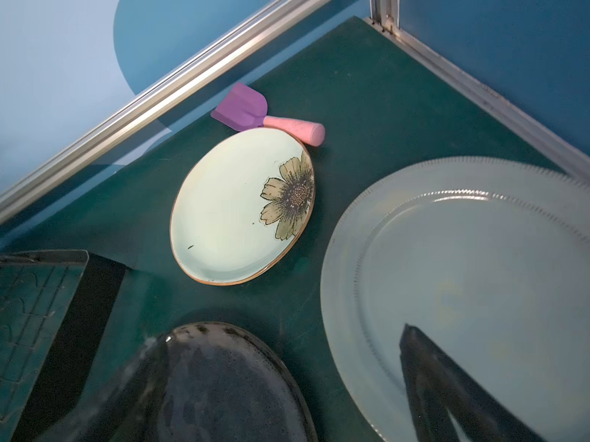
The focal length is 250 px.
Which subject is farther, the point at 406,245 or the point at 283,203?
the point at 283,203

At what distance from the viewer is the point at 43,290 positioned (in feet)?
1.20

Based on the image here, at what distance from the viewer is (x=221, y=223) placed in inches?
12.08

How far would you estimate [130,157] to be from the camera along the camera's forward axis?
0.43 m

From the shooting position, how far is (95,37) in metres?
0.30

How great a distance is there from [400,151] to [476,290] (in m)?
0.14

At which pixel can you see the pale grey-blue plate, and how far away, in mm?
[478, 287], 207 mm

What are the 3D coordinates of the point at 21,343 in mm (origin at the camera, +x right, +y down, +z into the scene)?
(-387, 163, 338)

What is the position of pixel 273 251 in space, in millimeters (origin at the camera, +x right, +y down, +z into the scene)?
(-23, 29, 264)

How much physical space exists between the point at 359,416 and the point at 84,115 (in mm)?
508

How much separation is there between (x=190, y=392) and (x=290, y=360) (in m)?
0.10

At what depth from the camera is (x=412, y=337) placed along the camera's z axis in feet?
0.31

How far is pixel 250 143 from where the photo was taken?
1.088 feet

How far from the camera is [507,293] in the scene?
0.20m

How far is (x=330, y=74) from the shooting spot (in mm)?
360

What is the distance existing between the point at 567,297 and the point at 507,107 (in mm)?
193

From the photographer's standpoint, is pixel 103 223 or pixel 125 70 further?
pixel 103 223

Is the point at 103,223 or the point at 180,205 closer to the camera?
the point at 180,205
